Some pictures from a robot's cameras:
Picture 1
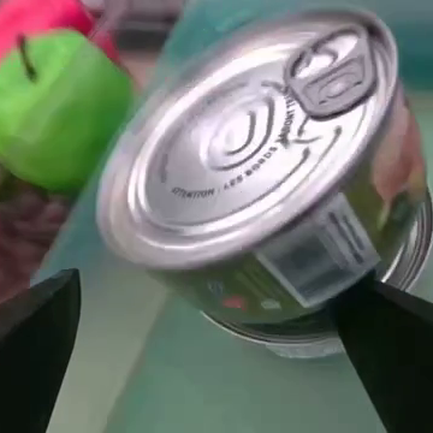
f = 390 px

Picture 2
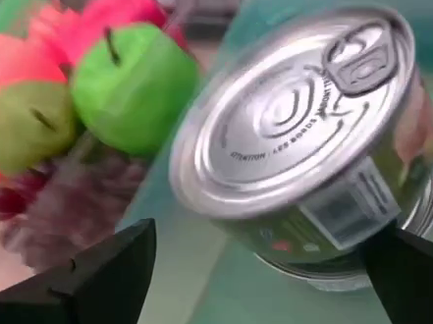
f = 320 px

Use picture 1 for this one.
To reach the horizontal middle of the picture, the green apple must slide right.
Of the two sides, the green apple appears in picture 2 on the left.
